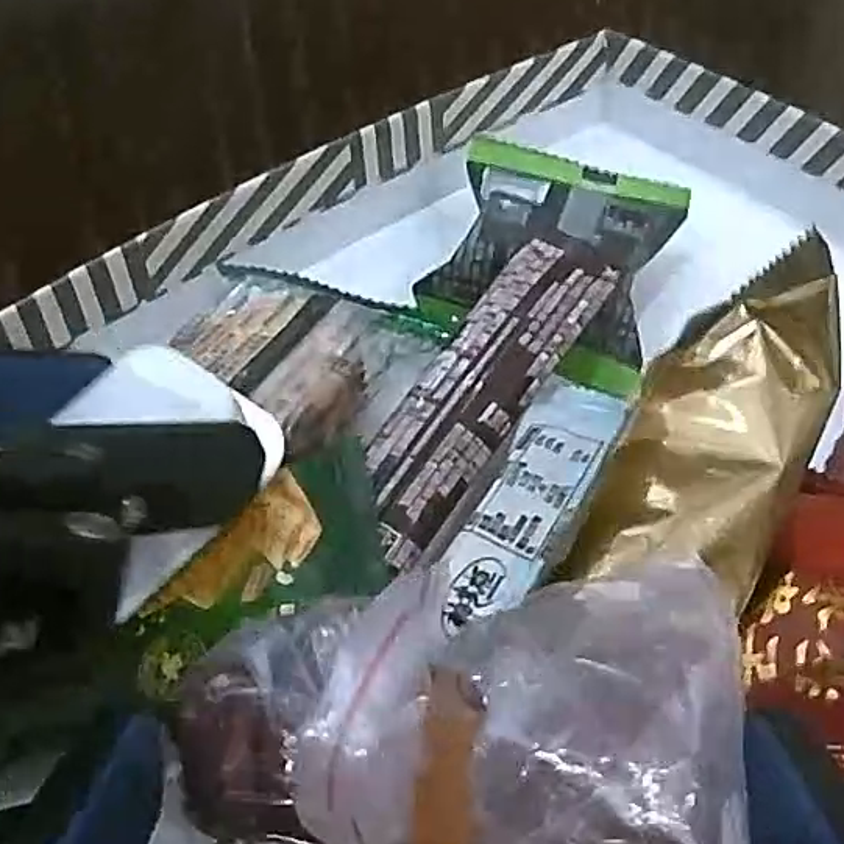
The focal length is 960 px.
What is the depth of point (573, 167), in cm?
24.9
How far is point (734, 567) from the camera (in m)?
0.153
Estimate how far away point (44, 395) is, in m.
0.177
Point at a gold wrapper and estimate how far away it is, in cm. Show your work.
Location: (715, 436)
Edges: (643, 385), (810, 460)
Apparent size = √((810 - 643)² + (460 - 385)²) = 183 px
Physical size ≈ 3.3 cm
Depth = focal length × physical size / apparent size = 960 × 3.3 / 183 = 17.3 cm
